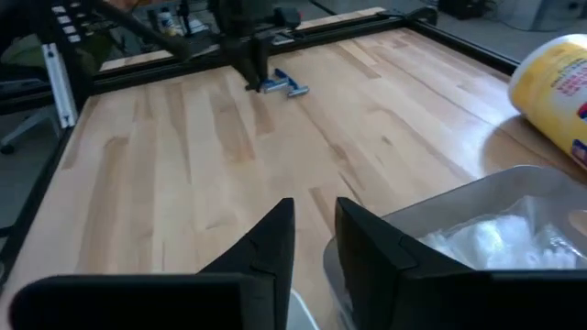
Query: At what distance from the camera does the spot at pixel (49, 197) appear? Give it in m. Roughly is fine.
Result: 0.38
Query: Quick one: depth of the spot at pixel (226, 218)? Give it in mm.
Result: 326
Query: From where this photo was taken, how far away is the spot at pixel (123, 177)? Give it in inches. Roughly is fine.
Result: 15
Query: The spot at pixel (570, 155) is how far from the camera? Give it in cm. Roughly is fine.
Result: 32
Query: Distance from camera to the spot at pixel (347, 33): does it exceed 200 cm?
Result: No
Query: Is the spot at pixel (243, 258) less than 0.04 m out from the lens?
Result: No
